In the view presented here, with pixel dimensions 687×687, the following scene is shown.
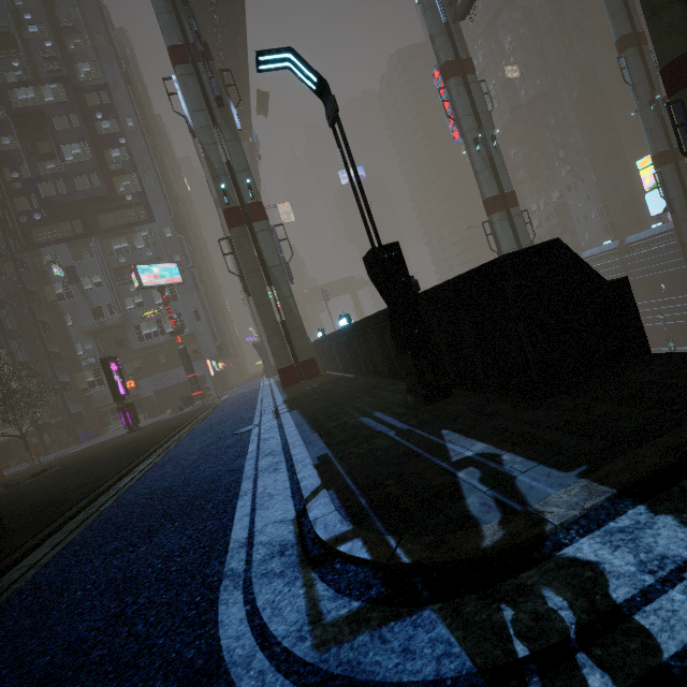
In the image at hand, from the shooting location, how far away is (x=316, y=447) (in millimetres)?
5930

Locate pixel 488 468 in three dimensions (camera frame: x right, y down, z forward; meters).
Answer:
(1.41, 1.21, 3.32)

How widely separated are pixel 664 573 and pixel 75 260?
43.7 meters

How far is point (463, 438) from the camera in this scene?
4219 mm

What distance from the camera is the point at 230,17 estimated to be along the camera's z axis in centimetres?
2791

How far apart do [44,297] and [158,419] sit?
17557 millimetres

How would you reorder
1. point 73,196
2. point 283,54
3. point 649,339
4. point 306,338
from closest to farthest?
1. point 283,54
2. point 306,338
3. point 73,196
4. point 649,339

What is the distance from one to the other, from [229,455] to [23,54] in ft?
154

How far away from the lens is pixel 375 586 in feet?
7.71

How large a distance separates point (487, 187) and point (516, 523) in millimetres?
23996

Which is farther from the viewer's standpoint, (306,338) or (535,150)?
(535,150)

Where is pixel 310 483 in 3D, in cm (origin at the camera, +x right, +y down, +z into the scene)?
(-42, 178, 436)

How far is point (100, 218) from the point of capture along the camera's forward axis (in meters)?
35.4

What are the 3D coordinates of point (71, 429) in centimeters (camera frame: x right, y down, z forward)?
(-2436, 774, 3075)

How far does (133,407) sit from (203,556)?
83.1ft

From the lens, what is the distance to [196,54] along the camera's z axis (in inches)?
724

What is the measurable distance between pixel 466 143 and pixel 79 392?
39.5 metres

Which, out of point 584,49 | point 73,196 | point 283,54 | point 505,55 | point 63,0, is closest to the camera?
point 283,54

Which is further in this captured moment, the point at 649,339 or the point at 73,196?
the point at 649,339

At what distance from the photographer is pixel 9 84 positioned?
3203 cm

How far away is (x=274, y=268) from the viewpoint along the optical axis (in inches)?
736

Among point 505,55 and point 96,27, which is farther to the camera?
point 505,55

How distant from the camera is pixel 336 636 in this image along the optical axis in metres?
2.03
